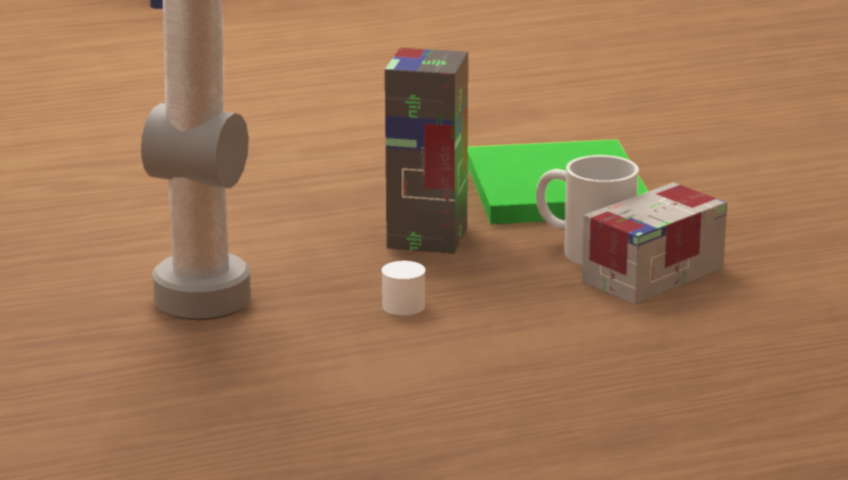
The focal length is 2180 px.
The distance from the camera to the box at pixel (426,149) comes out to 2.15 m.
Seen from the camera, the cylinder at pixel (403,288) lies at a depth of 2.05 m.
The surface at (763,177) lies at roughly 2.38 m from the camera.
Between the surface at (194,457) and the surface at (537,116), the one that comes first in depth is the surface at (194,457).
